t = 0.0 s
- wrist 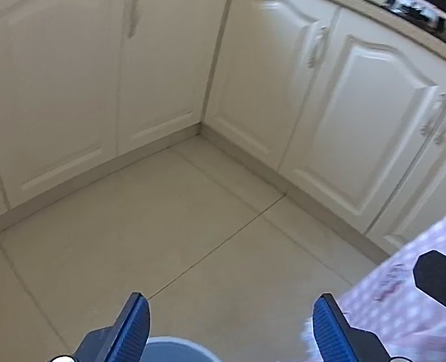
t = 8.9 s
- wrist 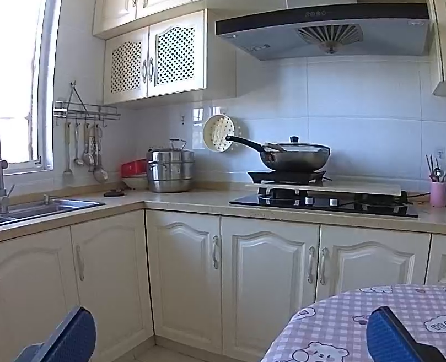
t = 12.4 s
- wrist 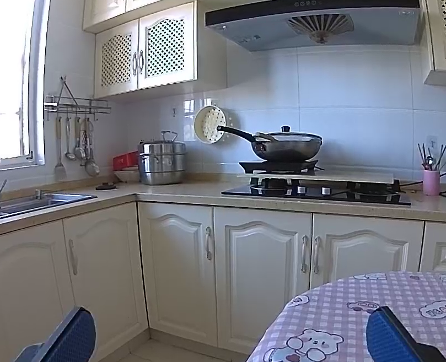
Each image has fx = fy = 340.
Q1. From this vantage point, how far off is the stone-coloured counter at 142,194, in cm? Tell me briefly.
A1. 151.9 cm from the camera.

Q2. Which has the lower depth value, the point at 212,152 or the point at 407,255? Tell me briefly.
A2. The point at 407,255 sits closer.

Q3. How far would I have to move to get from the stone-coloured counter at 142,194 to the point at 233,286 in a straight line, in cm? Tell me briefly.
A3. 57.5 cm

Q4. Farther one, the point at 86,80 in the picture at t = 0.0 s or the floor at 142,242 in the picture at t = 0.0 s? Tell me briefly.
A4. That would be the floor at 142,242 in the picture at t = 0.0 s.

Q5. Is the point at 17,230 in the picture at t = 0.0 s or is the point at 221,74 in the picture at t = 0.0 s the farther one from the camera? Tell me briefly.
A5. The farther one is the point at 221,74 in the picture at t = 0.0 s.

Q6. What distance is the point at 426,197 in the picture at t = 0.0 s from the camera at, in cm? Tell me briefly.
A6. Roughly 92.1 cm from the viewpoint.

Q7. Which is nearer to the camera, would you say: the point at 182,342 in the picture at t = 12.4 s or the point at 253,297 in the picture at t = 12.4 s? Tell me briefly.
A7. The point at 253,297 in the picture at t = 12.4 s is nearer the lens.

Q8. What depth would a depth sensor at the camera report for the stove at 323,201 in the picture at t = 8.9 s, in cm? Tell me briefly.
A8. Looks like 132.0 cm.

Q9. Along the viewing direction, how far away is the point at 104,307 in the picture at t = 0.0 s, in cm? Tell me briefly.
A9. 83.5 cm, roughly.

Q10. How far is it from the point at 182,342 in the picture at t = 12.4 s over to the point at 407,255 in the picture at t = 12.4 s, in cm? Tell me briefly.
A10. They're about 112.3 cm apart.

